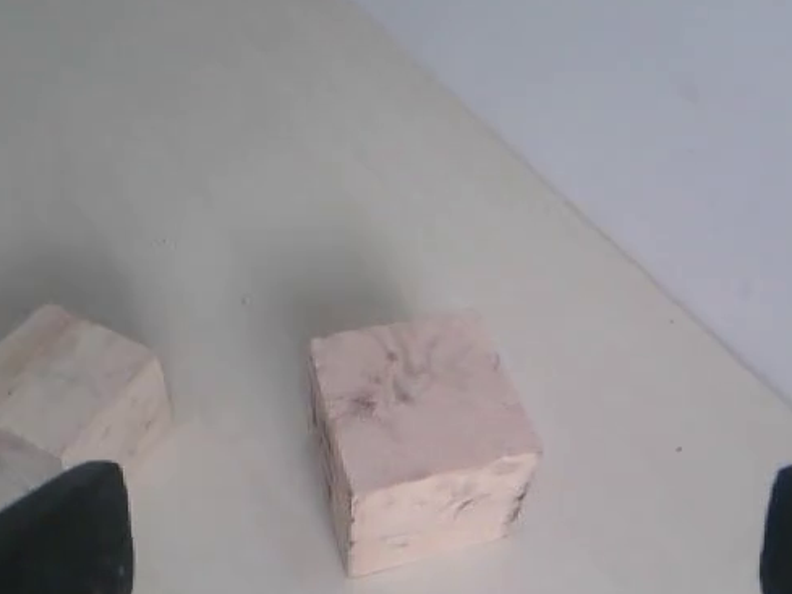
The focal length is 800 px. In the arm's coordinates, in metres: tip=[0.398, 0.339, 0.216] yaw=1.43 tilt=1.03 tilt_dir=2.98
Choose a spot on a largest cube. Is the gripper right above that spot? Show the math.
Largest cube: pixel (418, 413)
Spot straight below the gripper: below the image
Gap right in the image ~ 0.000 m
Gap up in the image ~ 0.114 m
Image right, in the arm's axes = (cos(yaw), sin(yaw)) = (cos(1.43), sin(1.43)) = (0.140, 0.990)
Image up, in the arm's axes = (-sin(yaw), cos(yaw)) = (-0.990, 0.140)
Move = gap right * image right + gap up * image up = 0.000 * (0.140, 0.990) + 0.114 * (-0.990, 0.140) = (-0.113, 0.016) m
Goal = tip + move = (0.398, 0.339) + (-0.113, 0.016) = (0.285, 0.355) m
Length of the move = sqrt((-0.113)**2 + 0.016**2) = 0.114 m
Lined up (within 0.02 m)? 0.114 >= 0.02, so no
